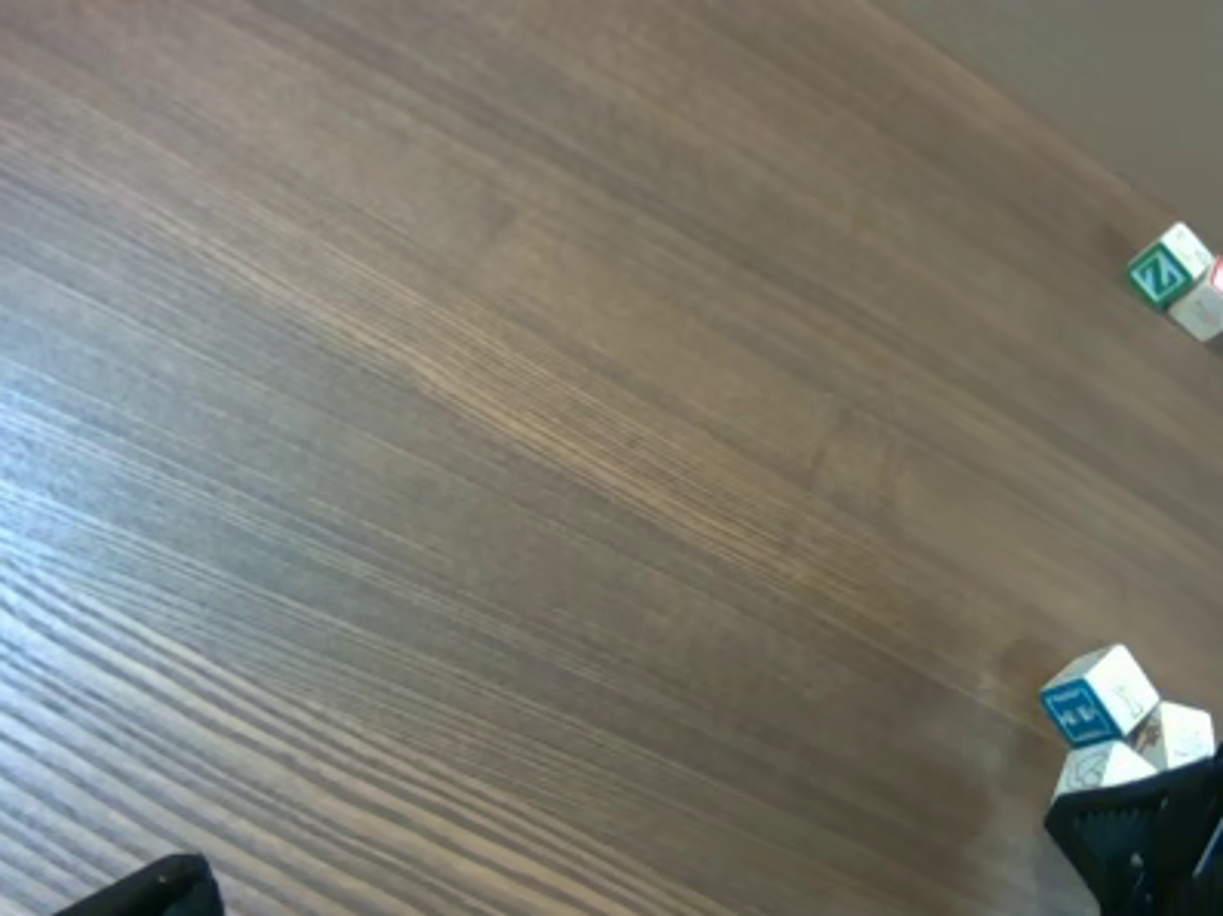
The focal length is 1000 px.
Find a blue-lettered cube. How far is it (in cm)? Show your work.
Pixel: (1098, 696)
Endpoints: (1059, 725), (1141, 671)
Apparent size = sqrt((1141 - 1059)^2 + (725 - 671)^2) = 98 px
True size ≈ 4.0 cm
Distance = focal length * true size / apparent size = 1000 * 4.0 / 98 = 40.8 cm
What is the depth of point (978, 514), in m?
0.454
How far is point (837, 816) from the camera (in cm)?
36.7
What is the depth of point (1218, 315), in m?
0.570
